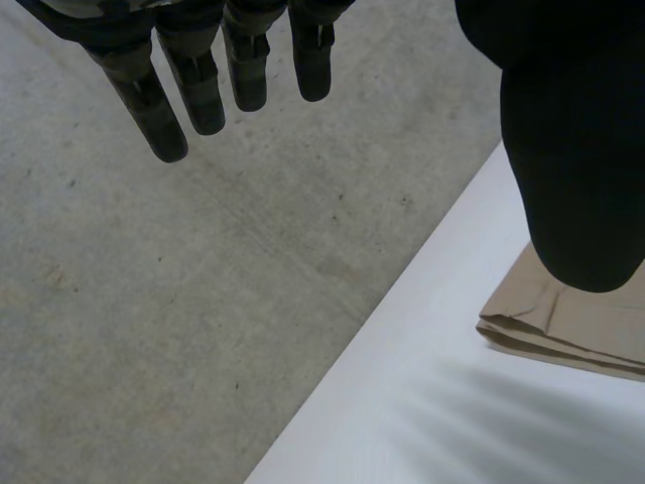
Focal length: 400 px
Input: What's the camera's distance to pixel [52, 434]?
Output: 547 millimeters.
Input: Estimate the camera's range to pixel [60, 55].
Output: 609 millimeters.
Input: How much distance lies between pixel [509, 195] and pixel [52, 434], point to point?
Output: 710 millimeters.
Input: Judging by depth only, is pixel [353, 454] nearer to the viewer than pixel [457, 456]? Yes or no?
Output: No.
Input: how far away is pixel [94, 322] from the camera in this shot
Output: 575 millimeters.
